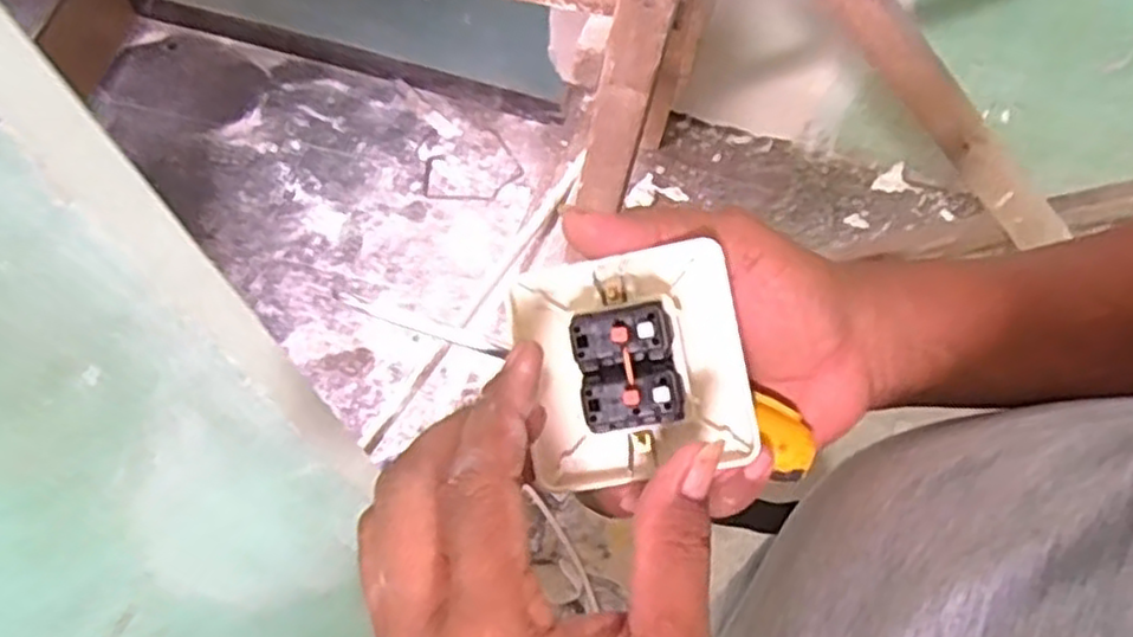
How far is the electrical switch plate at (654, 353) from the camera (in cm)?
29.1
